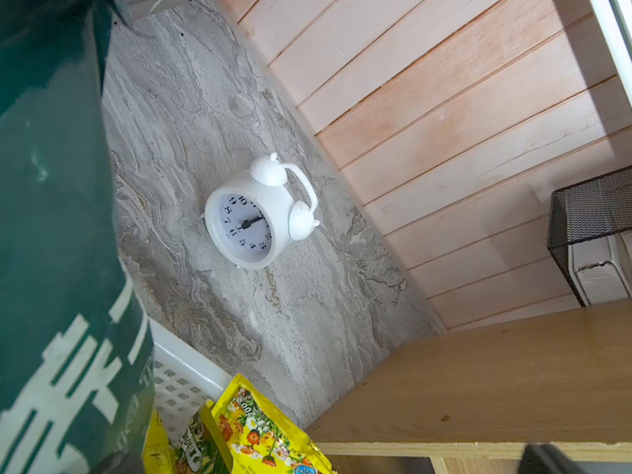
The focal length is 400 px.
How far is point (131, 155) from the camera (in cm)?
37.9
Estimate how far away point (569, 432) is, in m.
0.252
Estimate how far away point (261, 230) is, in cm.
39.0
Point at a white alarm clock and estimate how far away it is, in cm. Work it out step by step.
Location: (253, 215)
Edges: (236, 176), (286, 246)
Apparent span = √((286 − 236)² + (246 − 176)²) = 86 px
True span ≈ 7.7 cm
Distance from the camera = focal length × true span ÷ apparent span = 400 × 7.7 ÷ 86 = 35.8 cm
